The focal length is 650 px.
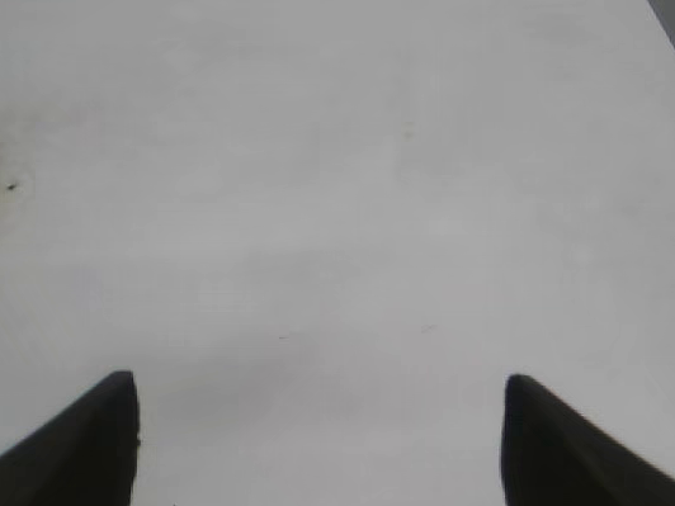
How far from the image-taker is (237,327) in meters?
0.35

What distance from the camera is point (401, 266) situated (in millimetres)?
366

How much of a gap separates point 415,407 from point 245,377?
87mm

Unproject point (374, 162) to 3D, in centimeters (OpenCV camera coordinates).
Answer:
(2.4, -5.7, 41.0)

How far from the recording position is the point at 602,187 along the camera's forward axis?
39.5 centimetres

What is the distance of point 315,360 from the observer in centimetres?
33.5

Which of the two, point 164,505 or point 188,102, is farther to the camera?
point 188,102

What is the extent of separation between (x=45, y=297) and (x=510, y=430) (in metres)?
0.31

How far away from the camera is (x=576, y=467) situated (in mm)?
92

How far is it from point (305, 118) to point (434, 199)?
10.6 centimetres

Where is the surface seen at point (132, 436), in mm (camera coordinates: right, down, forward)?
(-36, 33, 116)

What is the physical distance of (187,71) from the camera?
0.46 meters

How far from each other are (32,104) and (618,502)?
457mm

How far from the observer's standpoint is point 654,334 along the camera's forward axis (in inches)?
13.41

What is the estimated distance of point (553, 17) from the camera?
0.48 meters

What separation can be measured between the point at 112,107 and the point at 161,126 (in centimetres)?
4.1

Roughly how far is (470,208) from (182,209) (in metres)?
0.17

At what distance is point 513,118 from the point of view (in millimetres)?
428

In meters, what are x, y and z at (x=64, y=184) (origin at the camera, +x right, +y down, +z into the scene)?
(-0.171, -0.043, 0.405)

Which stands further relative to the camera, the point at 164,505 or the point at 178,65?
the point at 178,65
